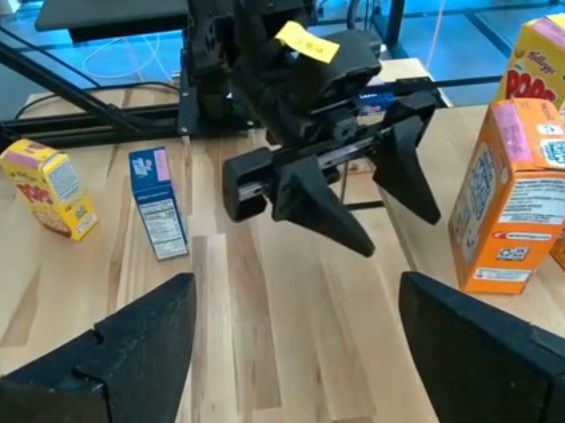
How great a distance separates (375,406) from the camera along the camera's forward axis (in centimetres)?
41.7

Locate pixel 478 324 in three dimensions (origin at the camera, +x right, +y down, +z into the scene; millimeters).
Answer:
(34, 20, 77)

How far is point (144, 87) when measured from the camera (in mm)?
823

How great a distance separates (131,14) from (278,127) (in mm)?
759

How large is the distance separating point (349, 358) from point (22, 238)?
45.1 centimetres

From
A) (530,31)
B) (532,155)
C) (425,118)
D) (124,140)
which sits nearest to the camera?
(532,155)

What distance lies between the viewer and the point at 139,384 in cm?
6.9

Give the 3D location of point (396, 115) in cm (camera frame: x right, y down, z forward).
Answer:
(8.7, -7.4, 33.8)

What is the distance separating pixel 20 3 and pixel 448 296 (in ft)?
13.91

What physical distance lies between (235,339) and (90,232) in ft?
0.85

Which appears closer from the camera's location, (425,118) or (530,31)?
(425,118)

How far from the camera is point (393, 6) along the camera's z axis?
260.2 centimetres

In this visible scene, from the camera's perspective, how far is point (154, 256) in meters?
0.54

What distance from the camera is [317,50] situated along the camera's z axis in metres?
0.28

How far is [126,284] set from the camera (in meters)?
0.51

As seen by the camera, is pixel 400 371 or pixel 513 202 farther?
pixel 400 371

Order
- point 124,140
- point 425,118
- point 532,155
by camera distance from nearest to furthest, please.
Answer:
point 532,155 < point 425,118 < point 124,140

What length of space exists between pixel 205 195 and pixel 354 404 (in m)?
0.34

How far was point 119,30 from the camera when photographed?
932mm

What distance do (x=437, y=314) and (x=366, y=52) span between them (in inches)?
9.32

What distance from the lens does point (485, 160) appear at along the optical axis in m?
0.29

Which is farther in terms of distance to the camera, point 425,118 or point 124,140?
point 124,140

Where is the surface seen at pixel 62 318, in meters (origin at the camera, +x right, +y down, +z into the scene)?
(-0.254, 0.123, 0.481)
